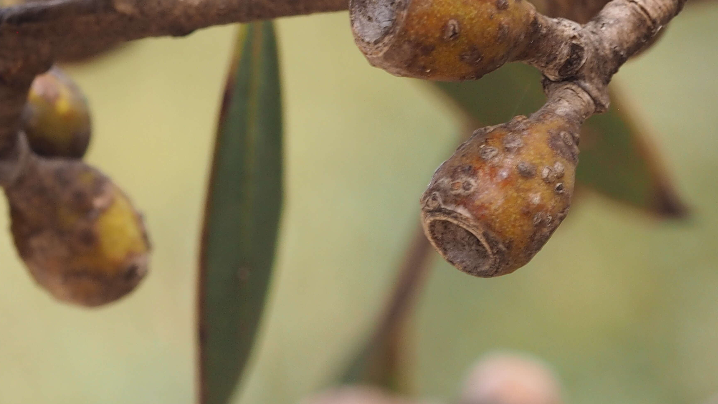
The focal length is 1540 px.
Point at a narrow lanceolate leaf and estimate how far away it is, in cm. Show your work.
Pixel: (599, 143)
Edge pixels: (435, 84), (685, 208)
Size in the image = √((685 − 435)² + (208 − 84)²) = 279 px
Physical size ≈ 2.3 cm
Distance from the camera = focal length × physical size ÷ size in the image = 1540 × 2.3 ÷ 279 = 12.7 cm
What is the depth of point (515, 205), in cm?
6.9
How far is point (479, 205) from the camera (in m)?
0.069
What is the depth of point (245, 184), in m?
0.112
